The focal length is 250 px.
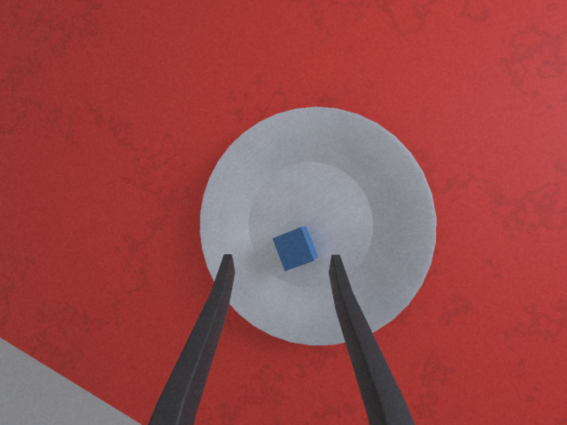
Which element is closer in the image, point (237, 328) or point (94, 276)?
point (237, 328)

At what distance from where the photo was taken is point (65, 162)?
312 mm

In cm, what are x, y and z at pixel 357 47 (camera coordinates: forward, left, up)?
(21.9, -6.4, 14.4)

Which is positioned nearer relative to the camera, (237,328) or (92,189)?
(237,328)

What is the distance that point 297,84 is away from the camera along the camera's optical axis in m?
0.233

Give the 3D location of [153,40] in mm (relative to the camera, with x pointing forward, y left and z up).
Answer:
(279, 144, 191)

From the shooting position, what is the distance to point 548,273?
0.590 ft

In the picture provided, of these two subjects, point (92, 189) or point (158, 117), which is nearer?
point (158, 117)

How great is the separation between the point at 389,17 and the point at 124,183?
309 millimetres

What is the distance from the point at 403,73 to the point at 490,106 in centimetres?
6.9

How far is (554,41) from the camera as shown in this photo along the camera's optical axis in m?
0.182

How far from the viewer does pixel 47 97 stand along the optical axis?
32.2cm

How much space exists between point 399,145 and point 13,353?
8.406 feet

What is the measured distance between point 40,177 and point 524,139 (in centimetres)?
50.8

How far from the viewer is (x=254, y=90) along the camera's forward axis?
24.5cm

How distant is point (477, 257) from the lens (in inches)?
7.56

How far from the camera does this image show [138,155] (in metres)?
0.281

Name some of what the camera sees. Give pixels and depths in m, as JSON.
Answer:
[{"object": "plate", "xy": [339, 211], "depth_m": 0.216}, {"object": "block", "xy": [295, 248], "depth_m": 0.202}]
